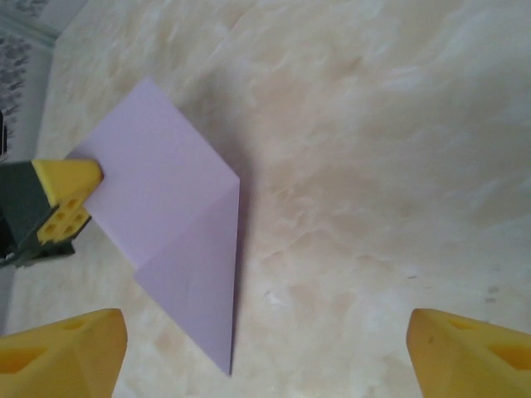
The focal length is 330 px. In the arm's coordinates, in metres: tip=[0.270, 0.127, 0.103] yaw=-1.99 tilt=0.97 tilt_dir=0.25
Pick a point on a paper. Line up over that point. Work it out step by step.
Paper: pixel (166, 207)
Spot straight below the gripper: (393, 308)
Error right in the image ≈ -0.130 m
Error up in the image ≈ 0.064 m
Image right, in the arm's axes = (cos(yaw), sin(yaw)) = (cos(-1.99), sin(-1.99)) = (-0.407, -0.913)
Image up, in the arm's axes = (-sin(yaw), cos(yaw)) = (0.913, -0.407)
Move = error right × image right + error up × image up = -0.130 × (-0.407, -0.913) + 0.064 × (0.913, -0.407) = (0.111, 0.093) m
Target = tip + move = (0.270, 0.127) + (0.111, 0.093) = (0.381, 0.220) m
Length of the move = √(0.111² + 0.093²) = 0.145 m
Lined up already (within 0.02 m)? 0.145 ≥ 0.02, so no
